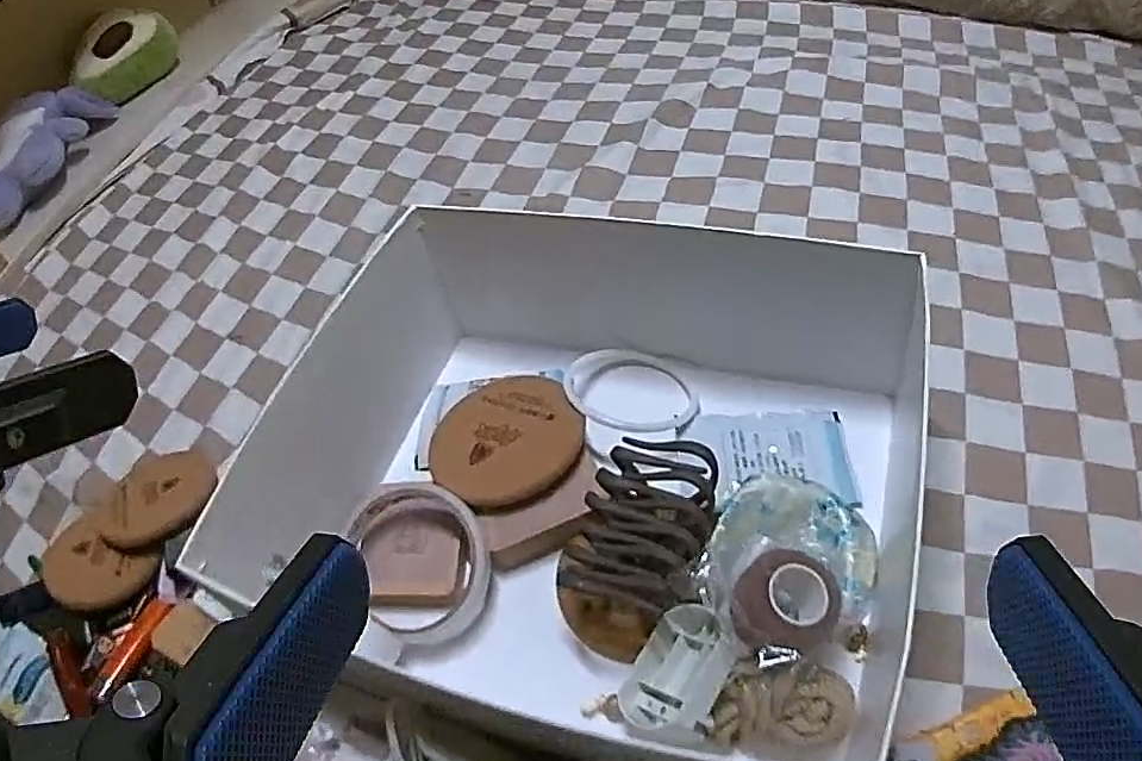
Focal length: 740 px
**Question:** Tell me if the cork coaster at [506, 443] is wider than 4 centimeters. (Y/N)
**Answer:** Y

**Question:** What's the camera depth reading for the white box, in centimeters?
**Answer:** 43.3 centimeters

